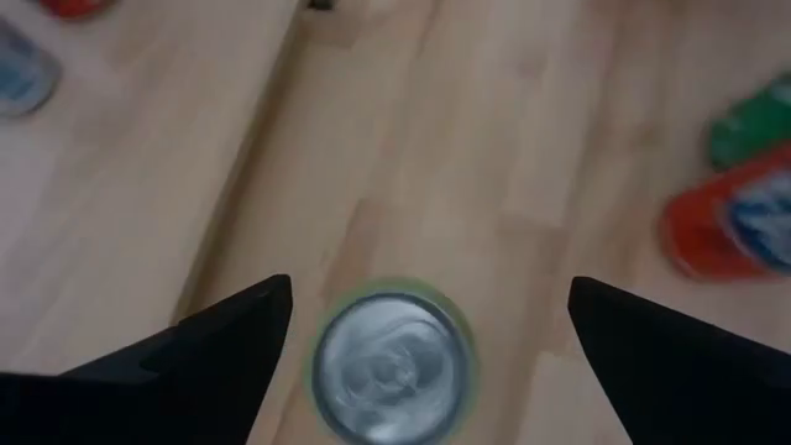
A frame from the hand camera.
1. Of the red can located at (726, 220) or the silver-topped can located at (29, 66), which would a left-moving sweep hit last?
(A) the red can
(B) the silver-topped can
B
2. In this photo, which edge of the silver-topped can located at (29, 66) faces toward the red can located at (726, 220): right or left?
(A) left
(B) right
B
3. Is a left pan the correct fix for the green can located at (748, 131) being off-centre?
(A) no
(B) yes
A
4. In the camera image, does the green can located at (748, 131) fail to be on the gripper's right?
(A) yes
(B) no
B
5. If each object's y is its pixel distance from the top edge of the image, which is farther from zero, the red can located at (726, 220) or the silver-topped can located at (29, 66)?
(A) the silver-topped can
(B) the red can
B
